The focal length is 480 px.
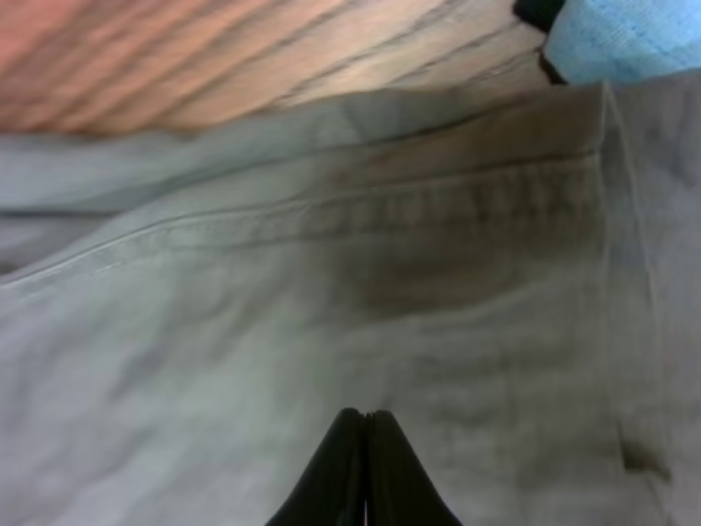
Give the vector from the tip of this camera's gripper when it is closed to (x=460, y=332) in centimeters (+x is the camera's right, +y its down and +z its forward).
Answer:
(2.9, -1.5, 3.8)

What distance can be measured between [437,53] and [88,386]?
156 mm

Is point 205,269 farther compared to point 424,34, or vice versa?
point 205,269

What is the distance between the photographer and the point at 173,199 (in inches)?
5.50

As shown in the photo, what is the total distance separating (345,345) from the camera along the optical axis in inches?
5.60

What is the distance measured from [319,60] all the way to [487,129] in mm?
46

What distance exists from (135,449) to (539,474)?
0.447 feet

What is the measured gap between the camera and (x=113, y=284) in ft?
0.50

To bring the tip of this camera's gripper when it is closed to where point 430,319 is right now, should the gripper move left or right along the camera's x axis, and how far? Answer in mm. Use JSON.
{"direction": "right", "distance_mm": 20}

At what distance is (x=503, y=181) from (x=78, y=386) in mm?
157

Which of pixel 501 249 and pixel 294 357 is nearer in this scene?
pixel 501 249

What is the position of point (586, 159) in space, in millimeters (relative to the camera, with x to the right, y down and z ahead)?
(56, -25, 111)

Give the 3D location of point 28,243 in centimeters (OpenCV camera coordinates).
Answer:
(-10.4, -0.6, 15.4)

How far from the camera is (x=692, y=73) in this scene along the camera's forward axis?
0.10 metres

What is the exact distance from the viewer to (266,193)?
0.439 ft

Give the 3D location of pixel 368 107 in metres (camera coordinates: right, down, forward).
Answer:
(0.005, -0.040, 0.121)

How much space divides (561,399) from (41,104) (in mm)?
173

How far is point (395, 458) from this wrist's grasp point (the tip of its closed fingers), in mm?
25

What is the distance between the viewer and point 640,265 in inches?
4.62

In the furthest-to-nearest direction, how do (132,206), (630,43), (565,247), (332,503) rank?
(132,206)
(565,247)
(630,43)
(332,503)

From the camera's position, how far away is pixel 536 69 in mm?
110

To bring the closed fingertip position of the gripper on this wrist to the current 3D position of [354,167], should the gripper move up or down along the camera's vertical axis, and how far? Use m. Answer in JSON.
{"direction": "up", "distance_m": 0.060}

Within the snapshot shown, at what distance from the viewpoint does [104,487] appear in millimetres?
178

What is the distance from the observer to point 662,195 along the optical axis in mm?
110

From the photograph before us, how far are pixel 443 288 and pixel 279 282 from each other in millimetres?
48

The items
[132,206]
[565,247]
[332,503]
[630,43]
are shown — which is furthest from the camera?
[132,206]

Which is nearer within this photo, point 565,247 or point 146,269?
point 565,247
